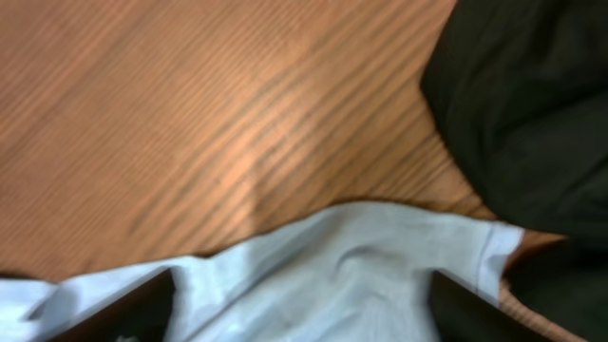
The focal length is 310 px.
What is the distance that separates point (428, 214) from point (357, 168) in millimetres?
51

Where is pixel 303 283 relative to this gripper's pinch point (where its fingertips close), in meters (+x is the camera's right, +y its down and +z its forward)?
(0.002, 0.037, 0.101)

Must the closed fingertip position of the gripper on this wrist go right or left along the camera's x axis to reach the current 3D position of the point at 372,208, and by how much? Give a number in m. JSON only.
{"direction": "right", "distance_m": 0.044}

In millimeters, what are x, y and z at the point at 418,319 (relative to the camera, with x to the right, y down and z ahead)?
(75, 96, 195)

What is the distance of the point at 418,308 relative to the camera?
19.4cm

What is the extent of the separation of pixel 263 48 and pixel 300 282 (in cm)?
14.7

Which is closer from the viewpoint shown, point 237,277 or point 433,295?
point 433,295

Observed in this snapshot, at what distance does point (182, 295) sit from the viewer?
20.3 centimetres

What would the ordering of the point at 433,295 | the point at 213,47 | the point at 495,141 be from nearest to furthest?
1. the point at 433,295
2. the point at 495,141
3. the point at 213,47

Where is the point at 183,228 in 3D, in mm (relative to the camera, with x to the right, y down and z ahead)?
(-76, 38, 199)

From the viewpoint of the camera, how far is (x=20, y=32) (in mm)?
192

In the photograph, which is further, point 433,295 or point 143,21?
point 143,21

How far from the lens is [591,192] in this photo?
173 mm

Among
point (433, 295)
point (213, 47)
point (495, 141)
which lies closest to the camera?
point (433, 295)

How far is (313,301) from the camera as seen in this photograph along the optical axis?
197mm

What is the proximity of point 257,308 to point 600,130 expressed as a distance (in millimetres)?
213

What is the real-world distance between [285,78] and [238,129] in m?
0.04

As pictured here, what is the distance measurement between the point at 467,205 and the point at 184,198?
176 millimetres

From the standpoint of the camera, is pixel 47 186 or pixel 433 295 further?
pixel 47 186

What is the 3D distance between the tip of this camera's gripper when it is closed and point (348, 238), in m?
0.10

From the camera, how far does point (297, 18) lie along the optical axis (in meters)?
0.18

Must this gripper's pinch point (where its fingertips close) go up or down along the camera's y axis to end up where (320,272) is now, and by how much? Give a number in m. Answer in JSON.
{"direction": "down", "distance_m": 0.030}

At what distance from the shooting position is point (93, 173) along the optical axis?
0.651 feet

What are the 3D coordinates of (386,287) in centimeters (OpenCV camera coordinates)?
(5.4, 7.4, 19.4)

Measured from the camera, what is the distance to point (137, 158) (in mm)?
196

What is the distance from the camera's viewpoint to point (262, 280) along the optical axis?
19.8 cm

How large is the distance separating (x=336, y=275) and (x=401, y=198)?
0.06 m
